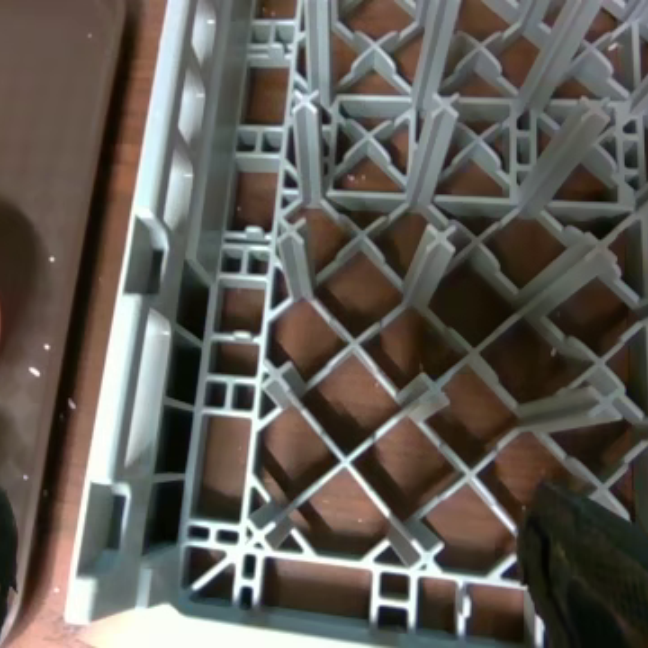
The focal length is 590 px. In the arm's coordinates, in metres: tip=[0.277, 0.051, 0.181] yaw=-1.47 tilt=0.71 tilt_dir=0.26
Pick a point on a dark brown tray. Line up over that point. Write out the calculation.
Dark brown tray: at (18, 53)
Where the gripper would land: (315, 501)
Error right in the picture ≈ -0.179 m
Error up in the picture ≈ 0.267 m
Picture right, in the arm's axes = (cos(yaw), sin(yaw)) = (cos(-1.47), sin(-1.47)) = (0.101, -0.995)
Picture up, in the arm's axes = (-sin(yaw), cos(yaw)) = (0.995, 0.101)
Move = error right × picture right + error up × picture up = -0.179 × (0.101, -0.995) + 0.267 × (0.995, 0.101) = (0.248, 0.205) m
Goal = tip + move = (0.277, 0.051) + (0.248, 0.205) = (0.525, 0.256) m
Length of the move = √(0.248² + 0.205²) = 0.322 m
Already lined up (within 0.02 m)? 0.322 ≥ 0.02, so no
